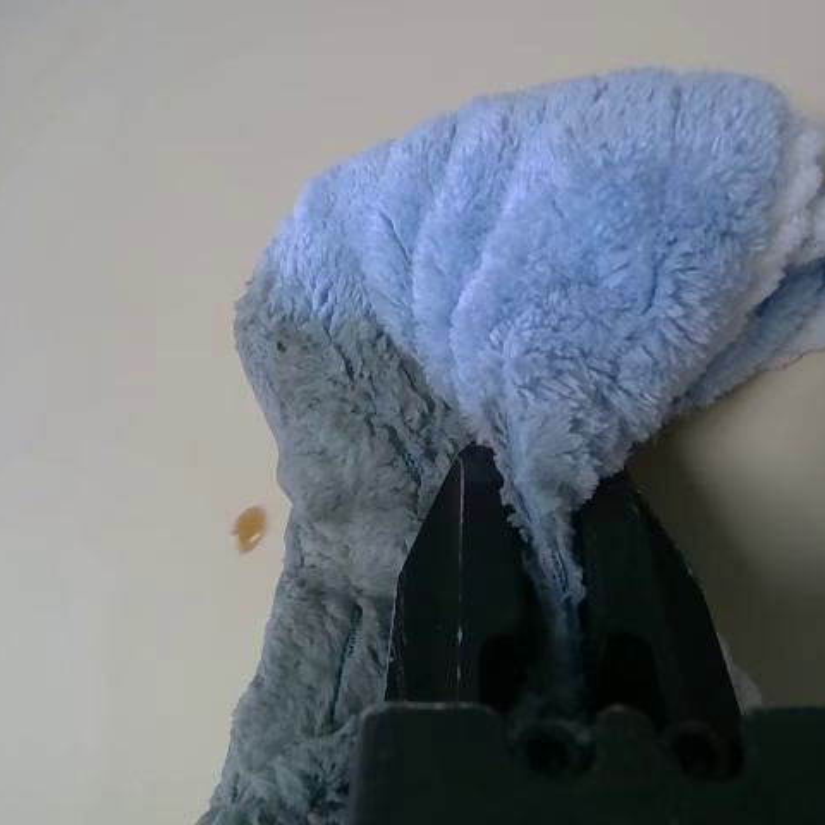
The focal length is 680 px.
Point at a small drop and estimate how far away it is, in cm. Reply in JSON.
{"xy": [251, 523], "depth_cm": 17.7}
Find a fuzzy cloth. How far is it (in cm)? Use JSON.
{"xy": [552, 270], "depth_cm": 9.8}
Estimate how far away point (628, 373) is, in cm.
9.6
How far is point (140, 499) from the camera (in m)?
0.213
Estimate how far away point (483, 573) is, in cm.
8.4
